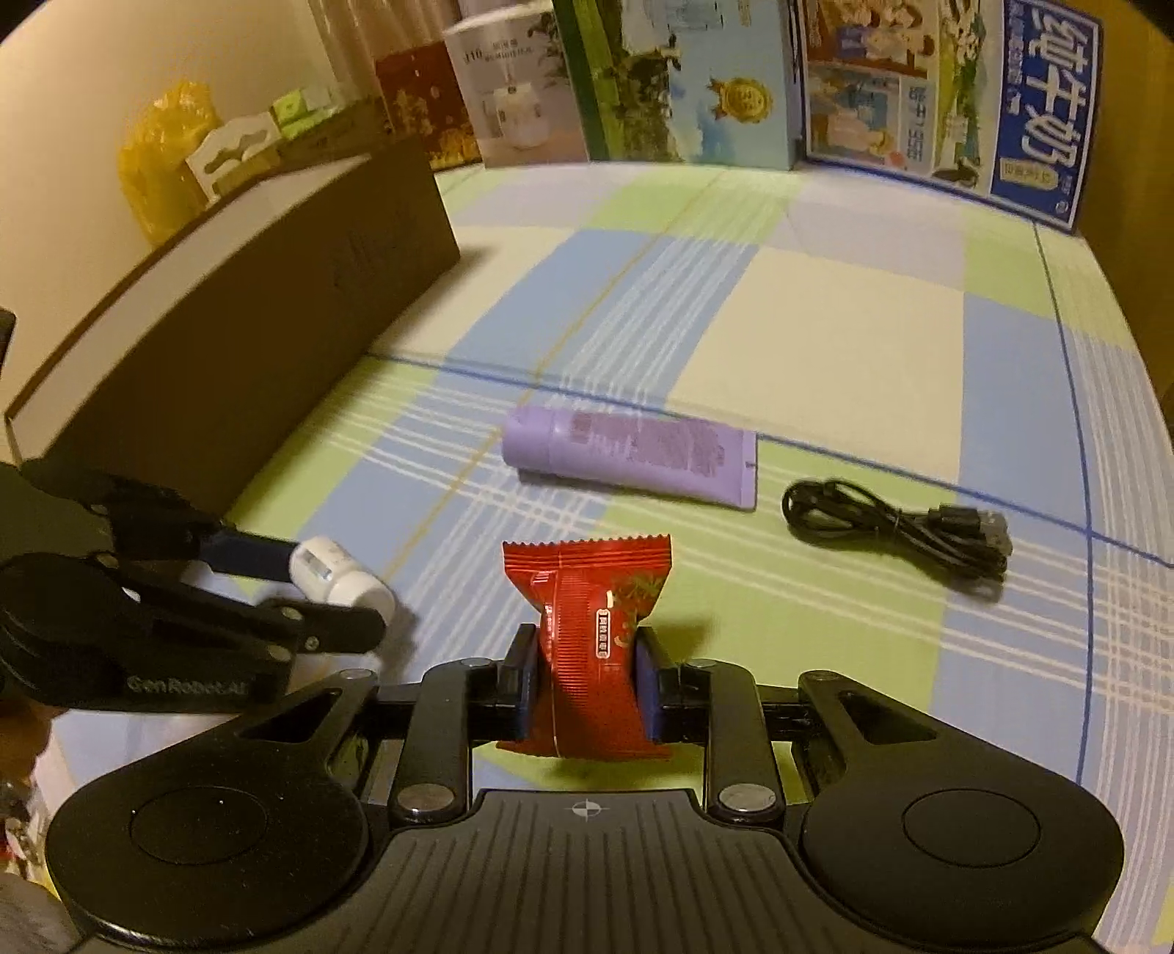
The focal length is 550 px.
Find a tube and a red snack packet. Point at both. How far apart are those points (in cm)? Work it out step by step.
Tube: at (690, 459), depth: about 22.5 cm
Red snack packet: at (593, 591), depth: about 13.3 cm
Gap across the image: about 5.8 cm
Depth gap = 22.5 - 13.3 = 9.2 cm
Distance = sqrt(gap across the image^2 + depth gap^2) = sqrt(5.8^2 + 9.2^2) = 10.9 cm
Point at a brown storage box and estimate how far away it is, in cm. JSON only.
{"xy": [197, 365], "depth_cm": 23.2}
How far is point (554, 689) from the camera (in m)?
0.122
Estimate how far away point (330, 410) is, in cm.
31.5
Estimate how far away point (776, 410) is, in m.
0.245
